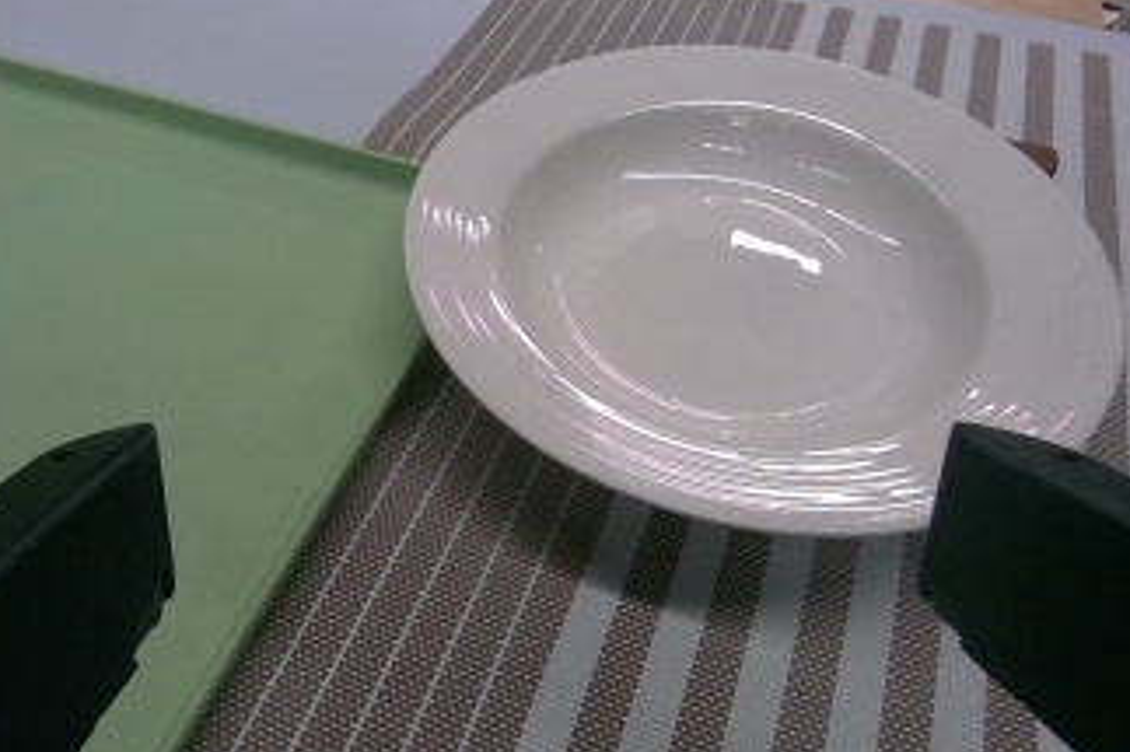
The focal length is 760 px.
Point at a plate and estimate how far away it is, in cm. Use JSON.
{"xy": [764, 274], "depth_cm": 26.5}
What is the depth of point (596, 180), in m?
0.286
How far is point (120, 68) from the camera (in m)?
0.368
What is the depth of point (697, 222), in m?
0.280
